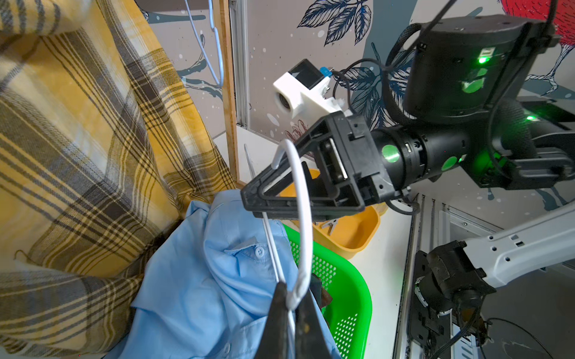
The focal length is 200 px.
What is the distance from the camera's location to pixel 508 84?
13.3 cm

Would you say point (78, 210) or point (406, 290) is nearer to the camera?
point (78, 210)

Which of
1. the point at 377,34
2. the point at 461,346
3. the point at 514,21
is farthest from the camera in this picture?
the point at 377,34

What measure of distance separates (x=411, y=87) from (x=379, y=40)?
0.45m

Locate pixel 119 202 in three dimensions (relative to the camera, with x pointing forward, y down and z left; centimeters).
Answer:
(23.4, 2.9, 19.5)

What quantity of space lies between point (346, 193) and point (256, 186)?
0.06m

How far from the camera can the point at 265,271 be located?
0.29 meters

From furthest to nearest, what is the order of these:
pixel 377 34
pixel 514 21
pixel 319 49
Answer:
1. pixel 319 49
2. pixel 377 34
3. pixel 514 21

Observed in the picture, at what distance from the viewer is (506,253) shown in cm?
29.9

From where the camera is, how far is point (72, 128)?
0.18m

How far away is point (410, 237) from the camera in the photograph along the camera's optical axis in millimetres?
544

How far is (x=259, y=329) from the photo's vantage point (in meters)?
0.24

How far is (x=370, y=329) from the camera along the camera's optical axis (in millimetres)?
386

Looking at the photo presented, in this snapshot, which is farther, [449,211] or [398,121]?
[449,211]

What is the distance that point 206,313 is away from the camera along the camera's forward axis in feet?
0.80

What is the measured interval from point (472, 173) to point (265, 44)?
26.99 inches

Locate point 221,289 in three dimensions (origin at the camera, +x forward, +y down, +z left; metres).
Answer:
(0.268, 0.142, 0.086)

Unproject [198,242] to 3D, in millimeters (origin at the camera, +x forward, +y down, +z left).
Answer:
(306, 96, 134)

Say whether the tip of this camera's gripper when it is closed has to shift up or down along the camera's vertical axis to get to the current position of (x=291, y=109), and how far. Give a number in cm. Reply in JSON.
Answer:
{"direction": "up", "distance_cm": 11.0}

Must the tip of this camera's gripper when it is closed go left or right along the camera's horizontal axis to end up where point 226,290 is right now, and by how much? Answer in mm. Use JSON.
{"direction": "left", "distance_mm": 79}

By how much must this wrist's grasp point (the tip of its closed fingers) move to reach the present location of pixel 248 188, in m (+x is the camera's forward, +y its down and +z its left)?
(0.044, -0.042, 0.026)

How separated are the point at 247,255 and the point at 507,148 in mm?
299

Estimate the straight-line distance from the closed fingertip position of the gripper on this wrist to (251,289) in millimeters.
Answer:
206

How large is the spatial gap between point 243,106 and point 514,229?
2.746 feet

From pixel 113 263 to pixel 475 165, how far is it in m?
0.42

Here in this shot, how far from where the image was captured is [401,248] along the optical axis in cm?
51.7

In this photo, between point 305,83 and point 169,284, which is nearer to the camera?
point 305,83
